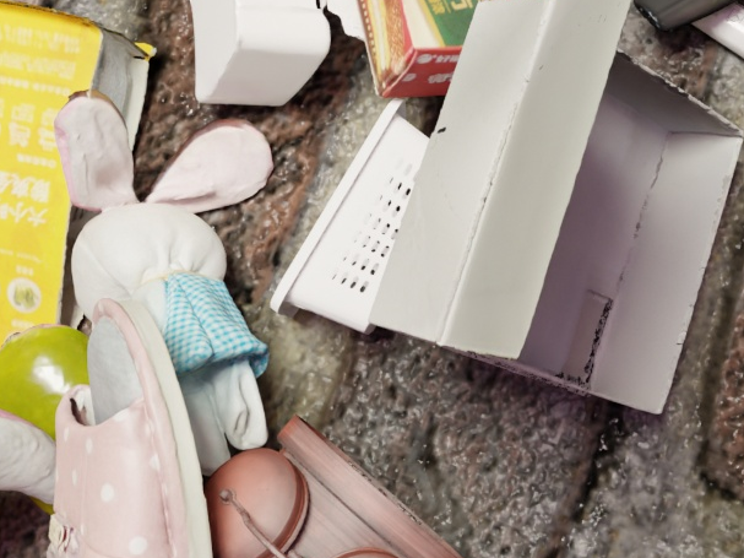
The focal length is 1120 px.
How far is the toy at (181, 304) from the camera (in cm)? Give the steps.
Edge pixels: (60, 109), (257, 448)
True size: about 21.0 cm
Apparent size = sqrt((257 - 60)^2 + (448 - 109)^2) = 392 px
Depth = focal length * true size / apparent size = 1120 * 21.0 / 392 = 60.0 cm
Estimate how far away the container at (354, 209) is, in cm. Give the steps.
Edge pixels: (393, 101), (326, 318)
True size: about 12.4 cm
Apparent size = sqrt((393 - 326)^2 + (318 - 101)^2) = 227 px
Depth = focal length * true size / apparent size = 1120 * 12.4 / 227 = 61.2 cm
